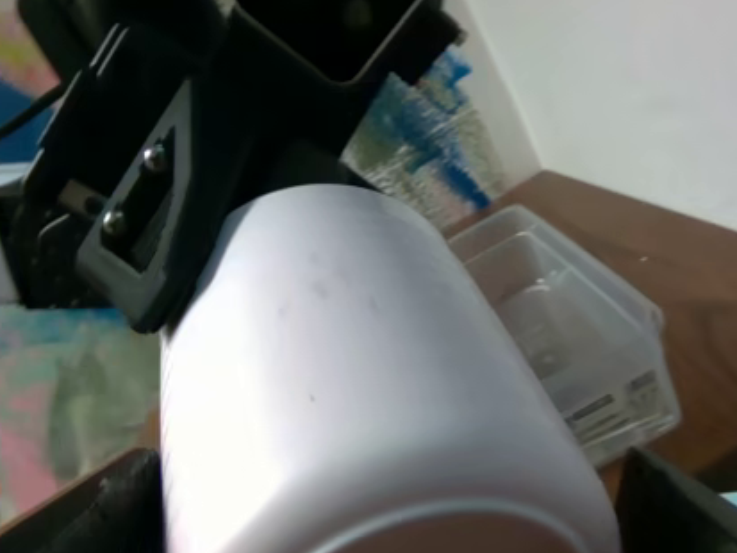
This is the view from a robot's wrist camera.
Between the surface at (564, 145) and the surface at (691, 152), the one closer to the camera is the surface at (691, 152).
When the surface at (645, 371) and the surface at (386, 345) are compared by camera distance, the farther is the surface at (645, 371).
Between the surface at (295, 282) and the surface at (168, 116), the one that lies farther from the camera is the surface at (168, 116).
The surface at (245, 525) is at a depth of 0.07 m.
